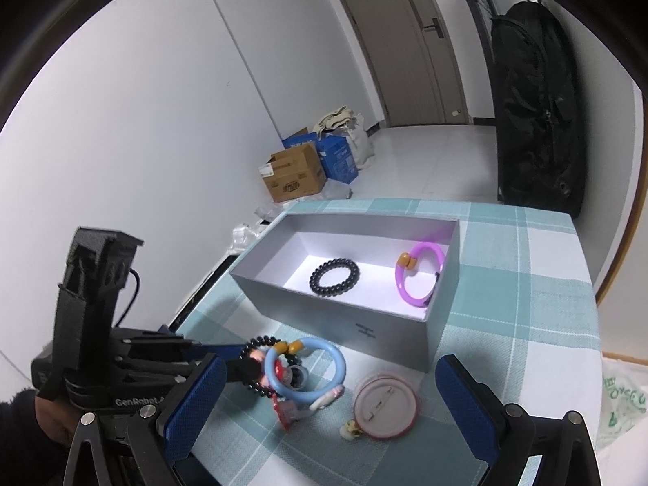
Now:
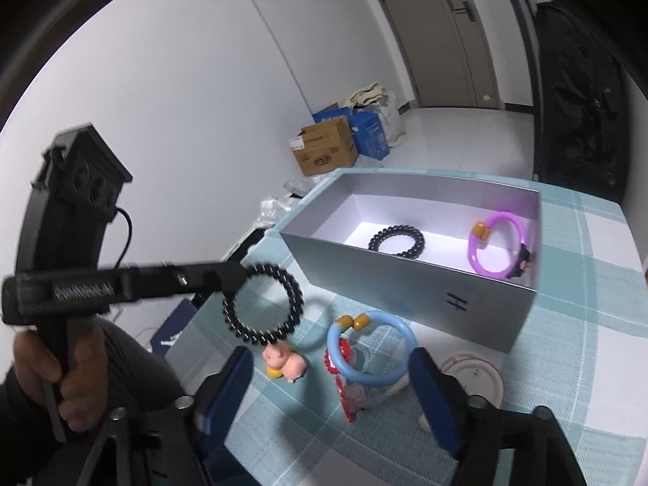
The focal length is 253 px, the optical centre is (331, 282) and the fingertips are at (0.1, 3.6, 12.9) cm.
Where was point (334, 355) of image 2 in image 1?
[269, 376]
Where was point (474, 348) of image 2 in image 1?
[395, 369]
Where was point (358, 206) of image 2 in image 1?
[304, 242]
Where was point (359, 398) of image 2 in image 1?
[291, 411]
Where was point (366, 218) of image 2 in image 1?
[312, 252]
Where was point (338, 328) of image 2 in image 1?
[274, 353]
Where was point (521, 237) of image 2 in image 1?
[440, 265]
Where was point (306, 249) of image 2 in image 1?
[252, 288]
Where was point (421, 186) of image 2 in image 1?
[357, 224]
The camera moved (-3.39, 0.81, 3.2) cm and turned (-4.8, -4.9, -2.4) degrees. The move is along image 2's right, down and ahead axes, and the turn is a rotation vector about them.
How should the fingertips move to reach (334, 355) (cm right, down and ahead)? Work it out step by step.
In image 1: (269, 376)
Lens distortion: too large to triangulate
Estimated depth ≈ 13.8 cm
Right of the camera = (x - centre x) * depth / focal length = (334 - 331) * 13.8 / 253 = 0.2 cm
Down from the camera = (y - centre y) * depth / focal length = (355 - 282) * 13.8 / 253 = 4.0 cm
Offset = (right, down, depth) - fingertips = (0.2, 4.0, 13.8) - (0.1, 3.6, 12.9) = (0.1, 0.4, 0.9) cm
Would the fingertips close on that exact spot? maybe
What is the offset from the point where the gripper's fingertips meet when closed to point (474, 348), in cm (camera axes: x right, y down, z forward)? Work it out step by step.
In image 1: (395, 369)
Lens distortion: too large to triangulate
Estimated depth ≈ 14.1 cm
Right of the camera ≈ 9.2 cm
Down from the camera ≈ 4.3 cm
Offset = (right, down, depth) - fingertips = (9.2, 4.3, 14.1) - (0.1, 3.6, 12.9) = (9.1, 0.7, 1.2) cm
Would the fingertips close on that exact spot? no
